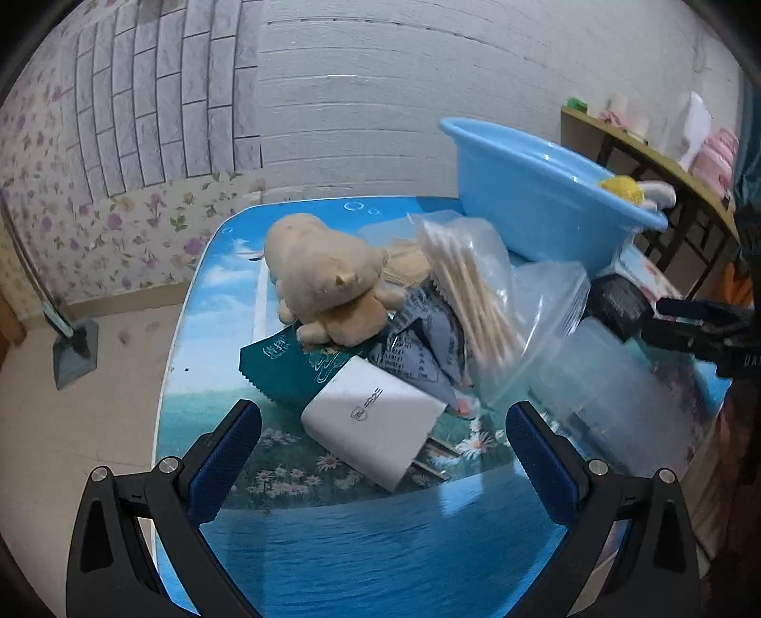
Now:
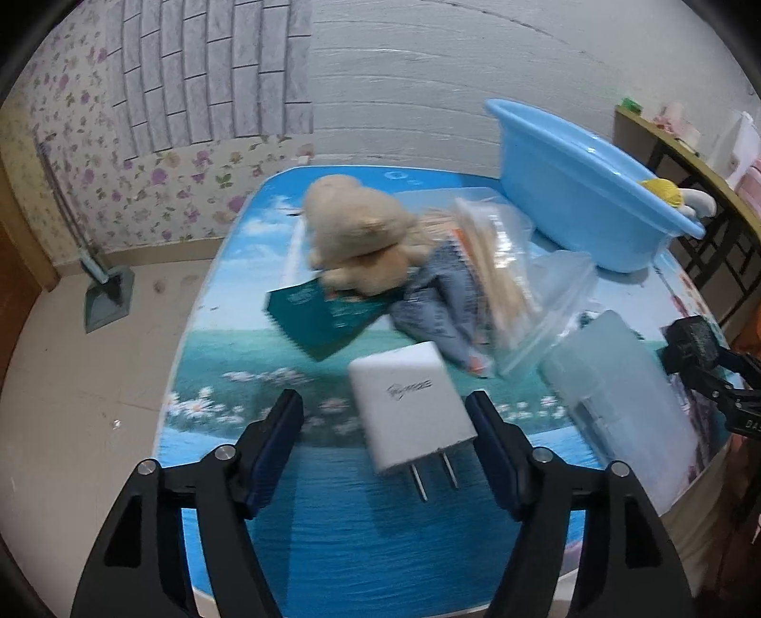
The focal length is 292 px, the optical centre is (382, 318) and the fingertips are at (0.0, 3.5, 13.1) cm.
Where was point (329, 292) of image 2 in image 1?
[306, 345]
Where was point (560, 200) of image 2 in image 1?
[522, 213]
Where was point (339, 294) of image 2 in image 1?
[317, 347]
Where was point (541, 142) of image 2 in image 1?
[499, 157]
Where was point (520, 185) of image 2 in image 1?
[480, 202]
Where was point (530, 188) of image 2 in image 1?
[491, 204]
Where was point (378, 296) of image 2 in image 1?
[358, 346]
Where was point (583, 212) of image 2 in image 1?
[547, 222]
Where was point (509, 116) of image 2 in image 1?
[464, 134]
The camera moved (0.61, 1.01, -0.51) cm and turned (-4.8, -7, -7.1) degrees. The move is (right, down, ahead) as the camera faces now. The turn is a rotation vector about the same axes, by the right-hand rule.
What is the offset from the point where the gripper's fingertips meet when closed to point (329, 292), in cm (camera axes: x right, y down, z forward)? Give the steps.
Match in image 1: (306, 345)
Lens distortion: small
With the camera's turn undone = (306, 345) rotated by (4.8, 7, 7.1) degrees = (342, 313)
Disparity in y = 313 - 292 = 21 px
Pixels from centre = 313 - 318 = -5 px
Depth = (focal length × move down - pixels from centre × move ahead) / disparity = (292 × 1.01 - (-5) × (-0.51)) / 21 = (294.92 - 2.55) / 21 = 292.37 / 21 = 13.9 cm
Right of the camera = (x - centre x) × depth / focal length = (329 - 382) × 13.9 / 292 = -2.5 cm
Down from the camera = (y - centre y) × depth / focal length = (292 - 318) × 13.9 / 292 = -1.2 cm
From the fingertips = (right, down, depth) - fingertips = (-2.5, -1.2, 13.9) - (0.0, 3.5, 13.1) = (-2.5, -4.7, 0.8) cm
Is that point where the fingertips would close? no
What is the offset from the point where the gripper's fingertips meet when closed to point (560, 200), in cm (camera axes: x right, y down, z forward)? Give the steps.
Match in image 1: (522, 213)
Lens distortion: too large to triangulate
Depth by eye ≈ 18.0 cm
Right of the camera ≈ 13.6 cm
Down from the camera ≈ -9.0 cm
From the fingertips = (right, down, depth) - fingertips = (13.6, -9.0, 18.0) - (0.0, 3.5, 13.1) = (13.6, -12.5, 4.9) cm
Is that point where the fingertips would close? no
